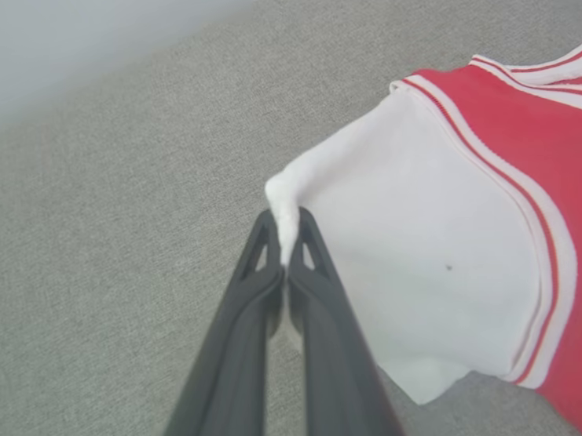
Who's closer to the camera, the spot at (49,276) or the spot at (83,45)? The spot at (49,276)
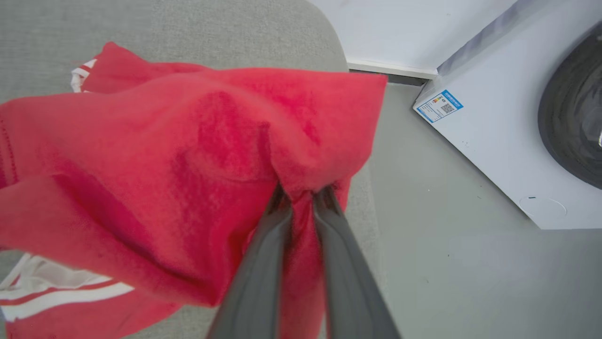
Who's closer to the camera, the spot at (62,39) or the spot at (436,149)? The spot at (62,39)
